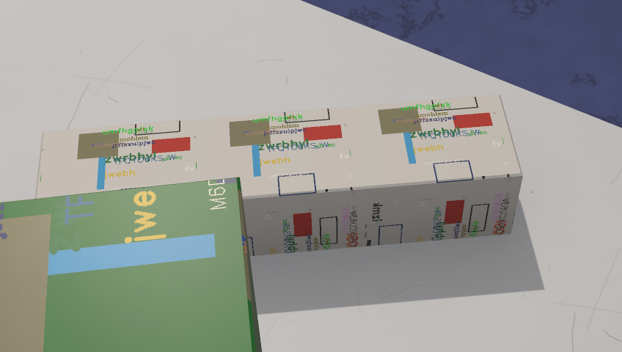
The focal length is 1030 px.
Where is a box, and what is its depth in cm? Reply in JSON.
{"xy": [317, 170], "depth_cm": 41.2}
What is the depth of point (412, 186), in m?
0.408
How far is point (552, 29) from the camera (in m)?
1.878
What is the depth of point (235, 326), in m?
0.224
